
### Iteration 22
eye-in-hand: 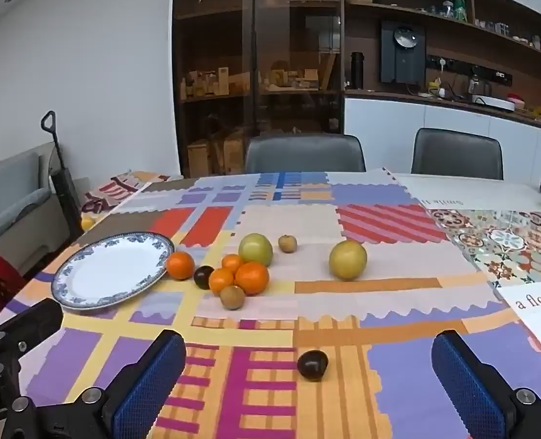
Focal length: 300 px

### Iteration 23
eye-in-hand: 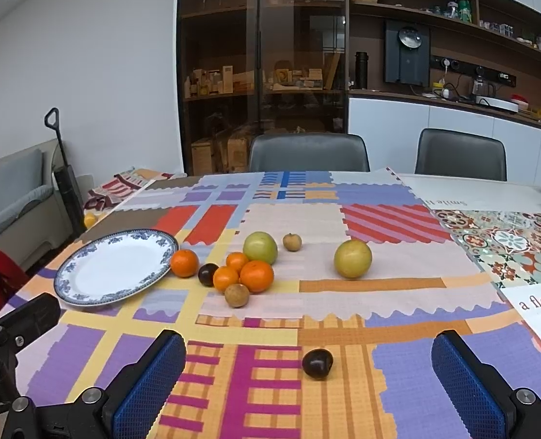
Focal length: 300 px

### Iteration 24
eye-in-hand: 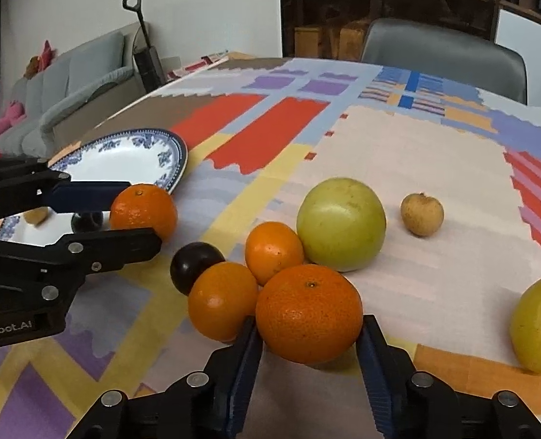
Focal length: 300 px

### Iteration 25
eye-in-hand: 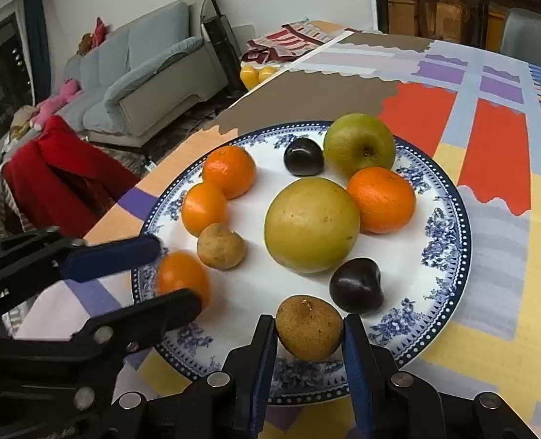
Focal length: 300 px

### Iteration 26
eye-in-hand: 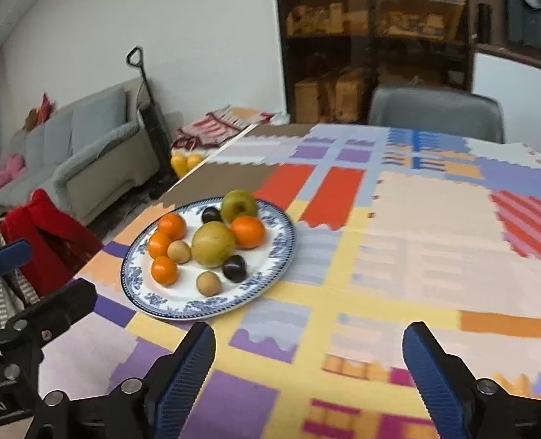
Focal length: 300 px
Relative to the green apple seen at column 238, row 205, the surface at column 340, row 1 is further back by 28.2 inches.
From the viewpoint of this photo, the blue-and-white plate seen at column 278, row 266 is 11.9 inches away.
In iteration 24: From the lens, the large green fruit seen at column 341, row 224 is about 5.4 inches away.
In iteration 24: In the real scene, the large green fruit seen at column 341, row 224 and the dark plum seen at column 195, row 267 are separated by 2.9 inches, point to point.
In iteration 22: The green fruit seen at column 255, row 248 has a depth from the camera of 15.6 inches.
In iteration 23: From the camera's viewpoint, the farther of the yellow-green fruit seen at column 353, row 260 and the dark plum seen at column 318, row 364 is the yellow-green fruit.
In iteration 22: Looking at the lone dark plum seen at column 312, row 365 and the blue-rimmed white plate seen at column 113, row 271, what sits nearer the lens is the lone dark plum.
